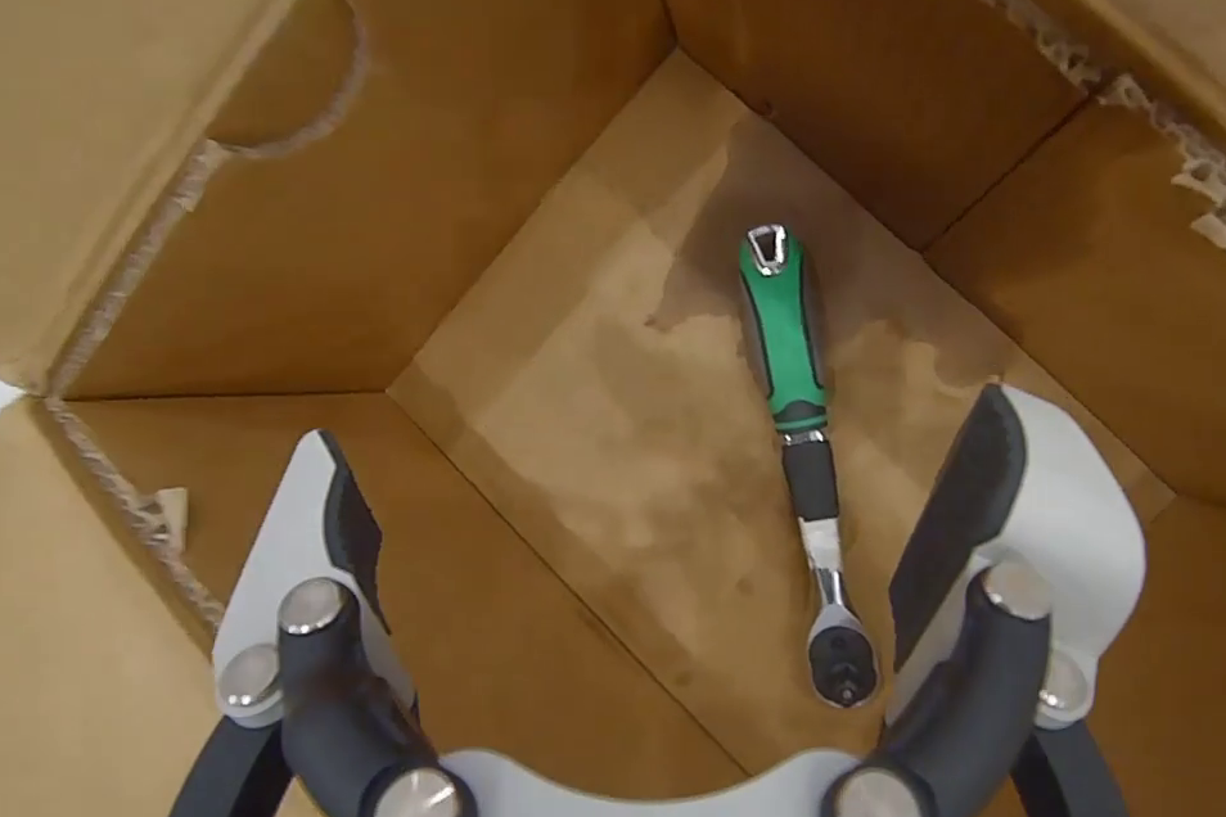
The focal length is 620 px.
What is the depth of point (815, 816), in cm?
5.8
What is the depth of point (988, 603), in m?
0.07
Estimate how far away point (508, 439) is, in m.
0.30
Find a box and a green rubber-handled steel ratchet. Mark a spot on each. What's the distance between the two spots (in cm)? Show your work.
Box: at (374, 71), depth: about 17.1 cm
Green rubber-handled steel ratchet: at (780, 293), depth: about 25.1 cm
Difference across the image: about 13.8 cm
Depth difference = 25.1 - 17.1 = 8.0 cm
Total distance = sqrt(difference across the image^2 + depth difference^2) = sqrt(13.8^2 + 8.0^2) = 16.0 cm
